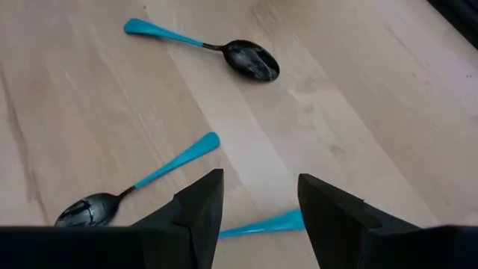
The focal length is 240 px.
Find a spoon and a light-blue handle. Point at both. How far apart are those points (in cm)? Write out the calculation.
Spoon: at (249, 59), depth ≈ 26.4 cm
Light-blue handle: at (208, 143), depth ≈ 25.1 cm
Gap across the image ≈ 10.1 cm
Depth gap = 26.4 - 25.1 = 1.3 cm
Straight-line distance = √(gap across the image² + depth gap²) = √(10.1² + 1.3²) = 10.2 cm
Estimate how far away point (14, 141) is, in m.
0.27
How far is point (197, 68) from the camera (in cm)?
27.8
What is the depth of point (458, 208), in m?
0.22
